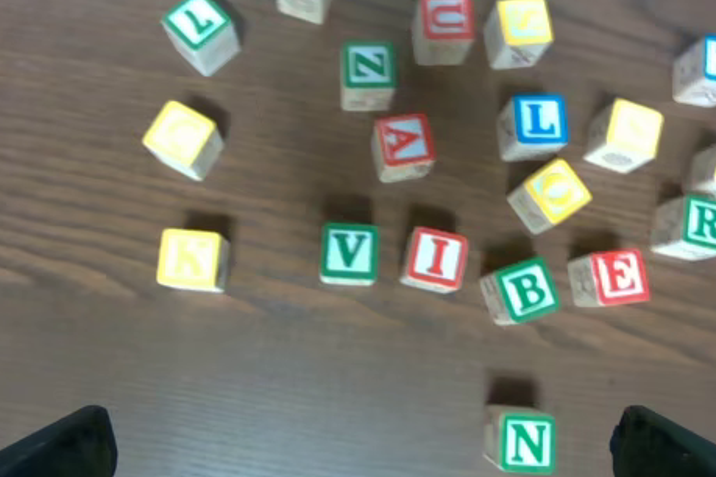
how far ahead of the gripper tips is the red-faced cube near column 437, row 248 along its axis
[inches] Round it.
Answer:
7
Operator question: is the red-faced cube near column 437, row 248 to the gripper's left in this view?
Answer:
no
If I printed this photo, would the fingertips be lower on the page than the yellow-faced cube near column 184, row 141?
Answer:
yes
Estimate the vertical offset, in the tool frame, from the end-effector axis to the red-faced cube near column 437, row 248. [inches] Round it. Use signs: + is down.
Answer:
2
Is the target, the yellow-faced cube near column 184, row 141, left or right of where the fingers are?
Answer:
left
